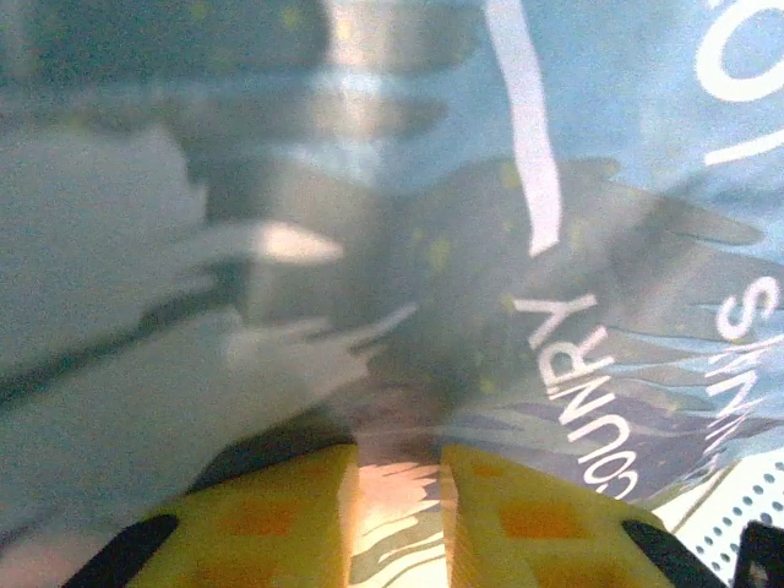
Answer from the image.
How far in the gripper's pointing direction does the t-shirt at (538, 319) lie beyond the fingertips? 1.1 cm
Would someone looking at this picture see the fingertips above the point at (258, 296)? no
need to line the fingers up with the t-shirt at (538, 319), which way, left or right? right
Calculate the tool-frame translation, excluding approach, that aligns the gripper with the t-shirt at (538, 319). 2.6 cm right, 2.8 cm up
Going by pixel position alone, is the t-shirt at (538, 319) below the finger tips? no
